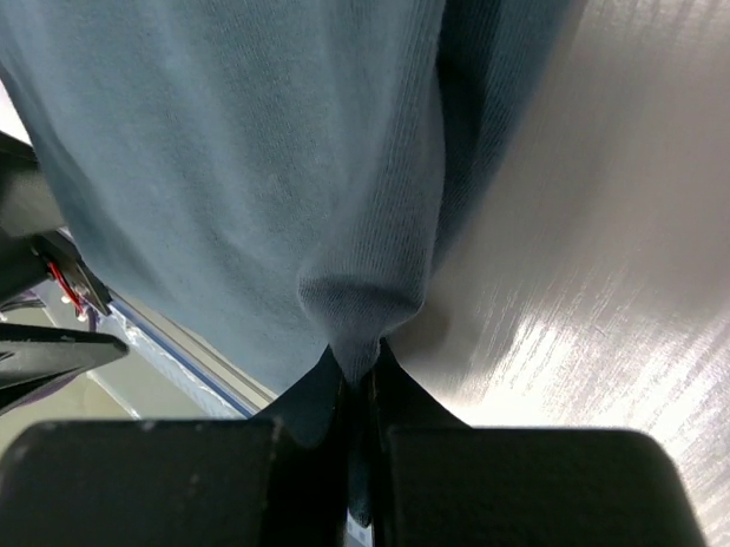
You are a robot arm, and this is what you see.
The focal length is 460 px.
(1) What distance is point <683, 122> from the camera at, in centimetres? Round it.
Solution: 8 centimetres
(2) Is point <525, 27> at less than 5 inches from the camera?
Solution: Yes
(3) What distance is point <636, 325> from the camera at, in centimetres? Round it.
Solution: 11 centimetres
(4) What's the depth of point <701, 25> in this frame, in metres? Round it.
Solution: 0.07 metres
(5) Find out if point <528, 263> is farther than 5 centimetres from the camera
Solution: Yes
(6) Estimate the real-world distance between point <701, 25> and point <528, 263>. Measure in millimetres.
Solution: 58 millimetres
